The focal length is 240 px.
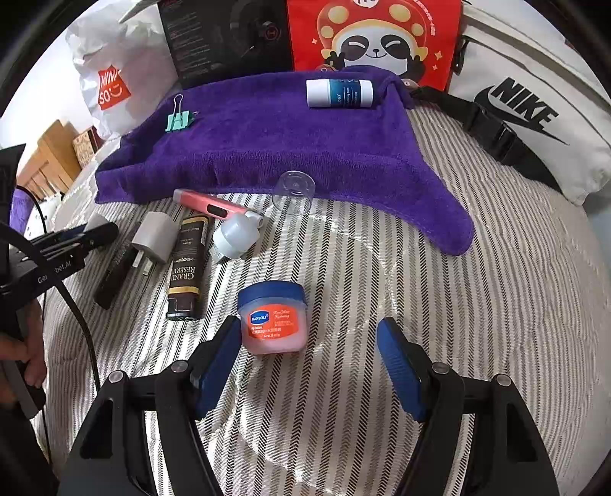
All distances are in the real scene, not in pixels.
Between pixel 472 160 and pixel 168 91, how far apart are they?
49.1cm

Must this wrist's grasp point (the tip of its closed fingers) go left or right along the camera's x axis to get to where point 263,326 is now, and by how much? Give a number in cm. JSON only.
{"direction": "left", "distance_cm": 2.3}

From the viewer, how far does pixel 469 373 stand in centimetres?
10.1

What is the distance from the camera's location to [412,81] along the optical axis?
0.240m

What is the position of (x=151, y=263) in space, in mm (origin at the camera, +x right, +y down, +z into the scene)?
(-123, 3, 153)

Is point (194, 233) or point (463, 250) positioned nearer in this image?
point (463, 250)

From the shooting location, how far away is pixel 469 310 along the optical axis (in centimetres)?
12.0

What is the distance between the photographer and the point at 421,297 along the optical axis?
0.128 m

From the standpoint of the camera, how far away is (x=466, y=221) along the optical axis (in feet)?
0.417

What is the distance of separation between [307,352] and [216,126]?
269 mm

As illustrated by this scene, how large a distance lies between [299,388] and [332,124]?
236 mm

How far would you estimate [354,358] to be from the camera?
115 millimetres

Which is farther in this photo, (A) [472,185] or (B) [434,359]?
(A) [472,185]

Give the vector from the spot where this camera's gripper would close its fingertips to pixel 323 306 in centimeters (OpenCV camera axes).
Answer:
(0.6, -1.0, 0.1)

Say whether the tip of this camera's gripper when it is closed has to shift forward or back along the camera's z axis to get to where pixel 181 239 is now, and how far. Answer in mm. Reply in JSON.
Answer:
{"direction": "forward", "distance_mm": 20}

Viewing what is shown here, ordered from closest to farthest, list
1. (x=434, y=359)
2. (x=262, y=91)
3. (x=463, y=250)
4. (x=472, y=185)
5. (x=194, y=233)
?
1. (x=434, y=359)
2. (x=463, y=250)
3. (x=194, y=233)
4. (x=472, y=185)
5. (x=262, y=91)

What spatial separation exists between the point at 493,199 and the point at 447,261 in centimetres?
9.9

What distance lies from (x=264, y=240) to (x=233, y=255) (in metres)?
0.025

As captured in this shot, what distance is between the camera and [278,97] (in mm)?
260

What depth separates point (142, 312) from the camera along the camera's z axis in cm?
13.4

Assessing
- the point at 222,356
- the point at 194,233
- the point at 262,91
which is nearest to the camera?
the point at 222,356

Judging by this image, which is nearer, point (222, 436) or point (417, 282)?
point (222, 436)

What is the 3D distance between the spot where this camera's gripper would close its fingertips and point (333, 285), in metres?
0.026

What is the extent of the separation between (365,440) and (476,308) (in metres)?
0.102

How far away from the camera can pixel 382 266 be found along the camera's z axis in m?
0.140

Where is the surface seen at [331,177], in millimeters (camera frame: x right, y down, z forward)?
(14, -54, 149)

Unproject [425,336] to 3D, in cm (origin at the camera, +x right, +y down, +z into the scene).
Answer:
(6.5, 4.4, 11.6)
